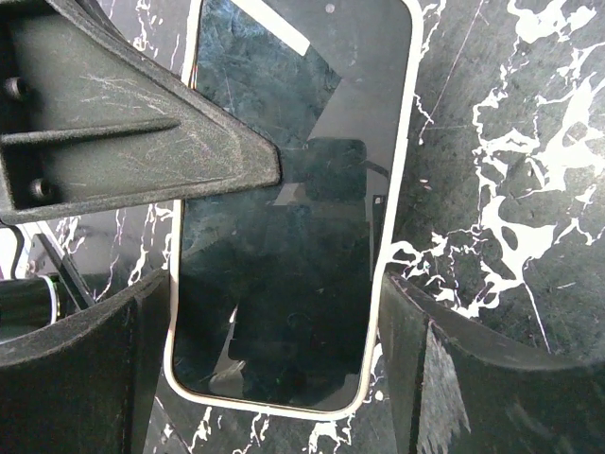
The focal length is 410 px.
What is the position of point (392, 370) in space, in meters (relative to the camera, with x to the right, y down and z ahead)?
(0.028, 0.044, 0.125)

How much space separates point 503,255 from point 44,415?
155 mm

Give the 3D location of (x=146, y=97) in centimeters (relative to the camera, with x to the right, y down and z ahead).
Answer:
(-4.8, -4.0, 12.5)

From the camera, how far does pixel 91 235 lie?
39.4cm

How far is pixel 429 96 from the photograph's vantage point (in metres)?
0.181

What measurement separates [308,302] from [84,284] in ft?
1.136

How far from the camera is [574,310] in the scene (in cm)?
14.6

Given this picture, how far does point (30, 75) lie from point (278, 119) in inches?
2.98

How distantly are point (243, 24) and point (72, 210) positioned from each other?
8.2cm

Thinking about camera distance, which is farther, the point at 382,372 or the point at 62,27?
the point at 382,372

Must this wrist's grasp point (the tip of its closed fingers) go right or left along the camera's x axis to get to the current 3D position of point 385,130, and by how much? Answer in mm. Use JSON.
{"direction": "right", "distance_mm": 37}

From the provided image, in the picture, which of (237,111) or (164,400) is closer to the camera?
(237,111)

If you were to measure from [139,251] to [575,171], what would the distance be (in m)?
0.301

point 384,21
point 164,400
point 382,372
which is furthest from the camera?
point 164,400

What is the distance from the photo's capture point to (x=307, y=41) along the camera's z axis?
13.6 centimetres

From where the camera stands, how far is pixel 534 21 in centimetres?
15.6

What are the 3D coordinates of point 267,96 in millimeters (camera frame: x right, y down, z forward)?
(-12, -44, 139)

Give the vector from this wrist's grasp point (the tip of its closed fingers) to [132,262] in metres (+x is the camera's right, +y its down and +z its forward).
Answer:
(-0.133, 0.011, 0.193)

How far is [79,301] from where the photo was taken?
0.405 m

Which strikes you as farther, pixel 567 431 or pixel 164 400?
pixel 164 400

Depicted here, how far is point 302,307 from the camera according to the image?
0.141m

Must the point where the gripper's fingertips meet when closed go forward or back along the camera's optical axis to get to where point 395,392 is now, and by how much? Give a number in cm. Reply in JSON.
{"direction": "back", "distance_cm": 2.7}

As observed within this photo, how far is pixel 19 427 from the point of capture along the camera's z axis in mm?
62

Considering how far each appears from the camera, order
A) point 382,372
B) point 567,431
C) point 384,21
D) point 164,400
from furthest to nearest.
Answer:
1. point 164,400
2. point 382,372
3. point 384,21
4. point 567,431

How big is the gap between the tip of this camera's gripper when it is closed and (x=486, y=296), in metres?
0.085

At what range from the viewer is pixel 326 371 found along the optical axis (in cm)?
14.1

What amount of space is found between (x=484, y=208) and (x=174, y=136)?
0.121 m
